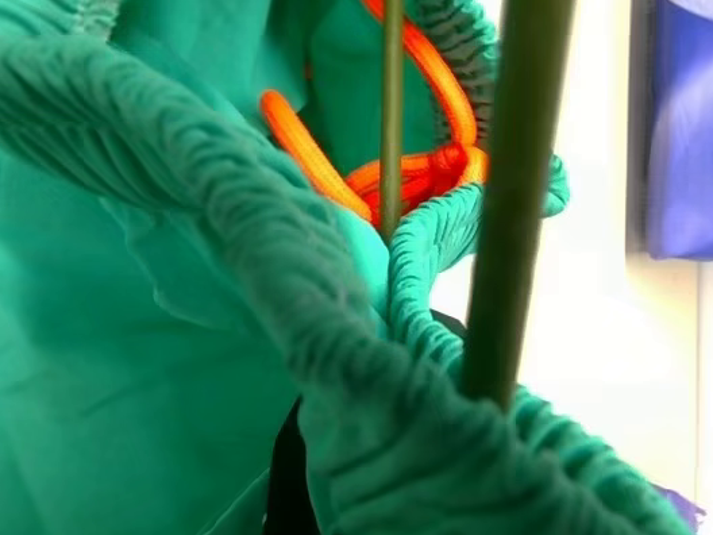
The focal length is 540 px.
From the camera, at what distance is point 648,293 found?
0.448 m

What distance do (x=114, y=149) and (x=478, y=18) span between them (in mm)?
79

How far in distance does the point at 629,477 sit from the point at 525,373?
28.1cm

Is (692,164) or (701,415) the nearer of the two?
(692,164)

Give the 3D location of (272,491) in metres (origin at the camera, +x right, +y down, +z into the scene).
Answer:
(-0.011, 0.028, 0.066)

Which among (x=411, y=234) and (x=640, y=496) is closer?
(x=640, y=496)

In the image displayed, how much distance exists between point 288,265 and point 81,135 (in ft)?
0.101

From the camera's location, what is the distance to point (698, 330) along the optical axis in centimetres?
53.9

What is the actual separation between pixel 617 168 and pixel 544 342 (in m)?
0.150

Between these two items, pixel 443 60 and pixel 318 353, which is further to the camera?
pixel 443 60

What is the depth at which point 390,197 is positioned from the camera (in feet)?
0.342

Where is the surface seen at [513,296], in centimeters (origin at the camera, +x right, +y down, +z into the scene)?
(1.9, 0.3, 6.4)

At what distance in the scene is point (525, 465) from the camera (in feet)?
0.184

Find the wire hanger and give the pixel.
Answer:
(519, 150)

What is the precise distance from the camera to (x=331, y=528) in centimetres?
6.1

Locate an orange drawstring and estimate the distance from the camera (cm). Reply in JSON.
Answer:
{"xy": [454, 160], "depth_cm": 11.2}

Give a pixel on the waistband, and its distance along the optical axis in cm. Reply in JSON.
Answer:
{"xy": [451, 462], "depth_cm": 5.7}

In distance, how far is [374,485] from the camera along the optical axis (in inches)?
2.33

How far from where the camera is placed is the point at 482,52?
0.361 ft

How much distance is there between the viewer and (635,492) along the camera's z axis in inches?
2.26
